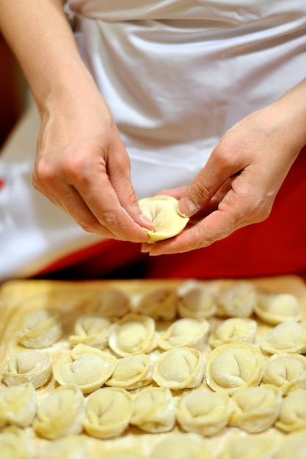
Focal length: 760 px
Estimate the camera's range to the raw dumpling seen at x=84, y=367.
approximately 56.0 centimetres
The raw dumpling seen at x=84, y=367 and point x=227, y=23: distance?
approximately 29.2 centimetres
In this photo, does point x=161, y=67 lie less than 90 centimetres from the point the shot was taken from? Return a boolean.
true
